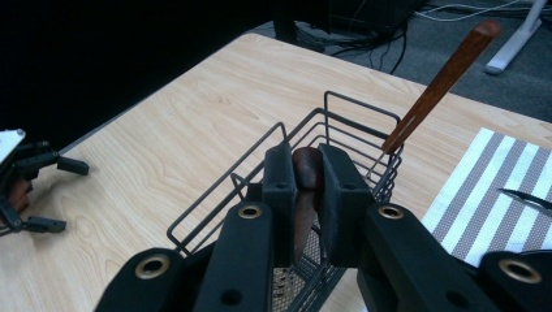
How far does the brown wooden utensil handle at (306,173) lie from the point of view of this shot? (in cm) 10
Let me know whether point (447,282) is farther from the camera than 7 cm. no
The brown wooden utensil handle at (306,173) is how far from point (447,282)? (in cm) 5
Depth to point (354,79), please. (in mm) 468
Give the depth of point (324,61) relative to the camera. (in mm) 519
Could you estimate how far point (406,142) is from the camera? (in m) 0.37
